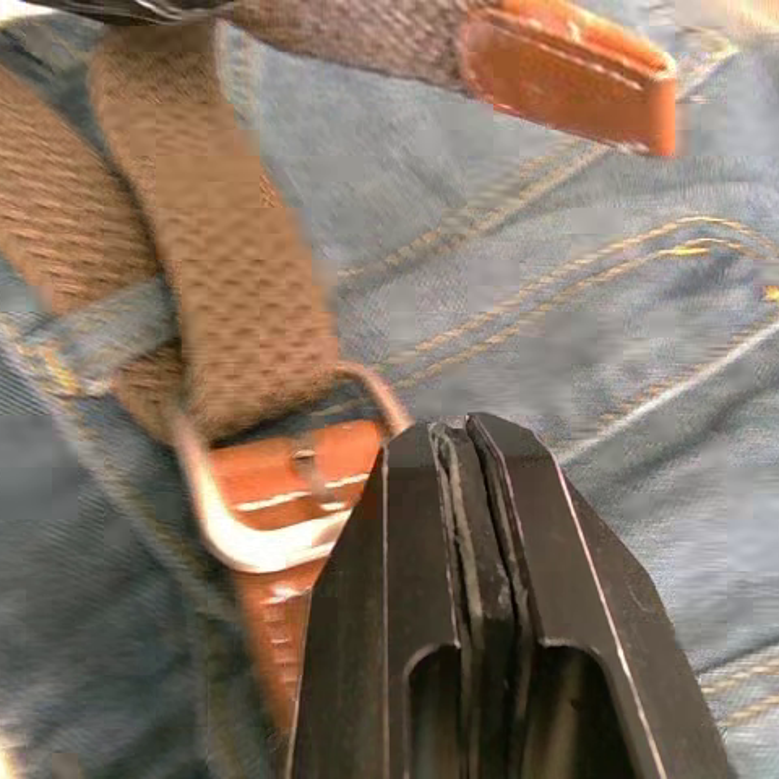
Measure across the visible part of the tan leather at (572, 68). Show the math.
True size ≈ 3.6 cm
Endpoints: (460, 35), (675, 98)
Size in the image = √((675 − 460)² + (98 − 35)²) = 224 px
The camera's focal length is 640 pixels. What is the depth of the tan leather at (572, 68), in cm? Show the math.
Distance = focal length × true size ÷ size in the image = 640 × 3.6 ÷ 224 = 10.3 cm
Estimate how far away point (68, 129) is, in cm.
14.1
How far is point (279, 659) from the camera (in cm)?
10.4
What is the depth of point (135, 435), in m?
0.134
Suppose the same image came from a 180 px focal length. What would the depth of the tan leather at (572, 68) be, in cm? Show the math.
Distance = focal length × true size ÷ size in the image = 180 × 3.6 ÷ 224 = 2.9 cm
